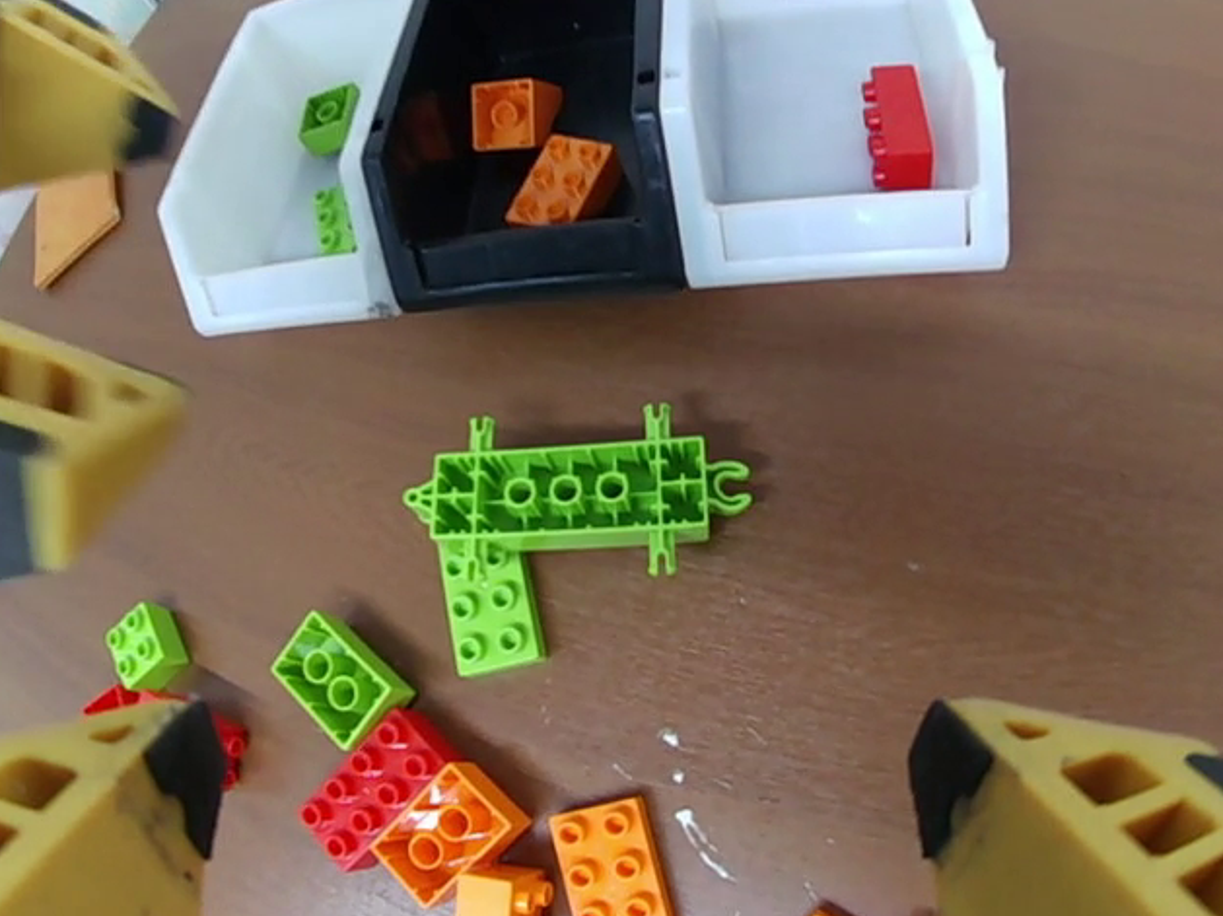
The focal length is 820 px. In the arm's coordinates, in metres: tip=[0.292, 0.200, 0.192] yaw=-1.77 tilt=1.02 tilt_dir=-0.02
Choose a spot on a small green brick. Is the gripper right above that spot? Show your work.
Small green brick: at (327, 668)
Where the gripper would land: (751, 763)
Error right in the picture: about -0.158 m
Error up in the picture: about 0.036 m
Picture right, in the arm's axes = (cos(yaw), sin(yaw)) = (cos(-1.77), sin(-1.77)) = (-0.198, -0.980)
Picture up, in the arm's axes = (-sin(yaw), cos(yaw)) = (0.980, -0.198)
Move = error right * picture right + error up * picture up = -0.158 * (-0.198, -0.980) + 0.036 * (0.980, -0.198) = (0.067, 0.148) m
Target = tip + move = (0.292, 0.200) + (0.067, 0.148) = (0.359, 0.348) m
Length of the move = sqrt(0.067^2 + 0.148^2) = 0.162 m
Lined up (within 0.02 m)? 0.162 >= 0.02, so no
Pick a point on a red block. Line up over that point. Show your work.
Red block: at (403, 755)
Where the gripper would land: (751, 763)
Error right in the picture: about -0.119 m
Error up in the picture: about 0.003 m
Picture right, in the arm's axes = (cos(yaw), sin(yaw)) = (cos(-1.77), sin(-1.77)) = (-0.198, -0.980)
Picture up, in the arm's axes = (-sin(yaw), cos(yaw)) = (0.980, -0.198)
Move = error right * picture right + error up * picture up = -0.119 * (-0.198, -0.980) + 0.003 * (0.980, -0.198) = (0.027, 0.116) m
Target = tip + move = (0.292, 0.200) + (0.027, 0.116) = (0.319, 0.316) m
Length of the move = sqrt(0.027^2 + 0.116^2) = 0.119 m
Lined up before moving (within 0.02 m)? 0.119 >= 0.02, so no
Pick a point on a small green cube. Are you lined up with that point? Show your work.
Small green cube: at (327, 113)
Where the gripper would land: (751, 763)
Error right in the picture: about -0.196 m
Error up in the picture: about 0.323 m
Picture right, in the arm's axes = (cos(yaw), sin(yaw)) = (cos(-1.77), sin(-1.77)) = (-0.198, -0.980)
Picture up, in the arm's axes = (-sin(yaw), cos(yaw)) = (0.980, -0.198)
Move = error right * picture right + error up * picture up = -0.196 * (-0.198, -0.980) + 0.323 * (0.980, -0.198) = (0.355, 0.128) m
Target = tip + move = (0.292, 0.200) + (0.355, 0.128) = (0.647, 0.328) m
Length of the move = sqrt(0.355^2 + 0.128^2) = 0.377 m
Lined up (within 0.02 m)? 0.377 >= 0.02, so no
